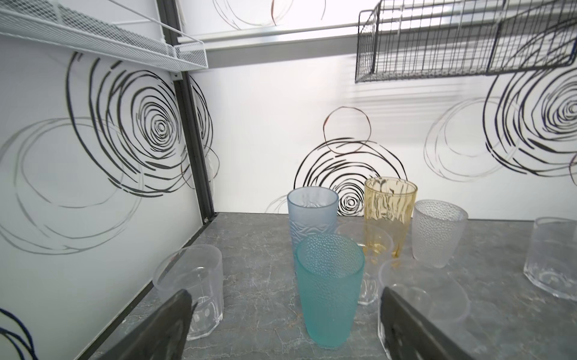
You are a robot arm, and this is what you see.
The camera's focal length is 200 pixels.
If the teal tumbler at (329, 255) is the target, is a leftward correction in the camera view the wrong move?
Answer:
Yes.
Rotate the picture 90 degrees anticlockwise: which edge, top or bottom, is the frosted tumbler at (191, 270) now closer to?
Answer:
Bottom.
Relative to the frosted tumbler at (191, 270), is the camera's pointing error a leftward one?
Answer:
No.
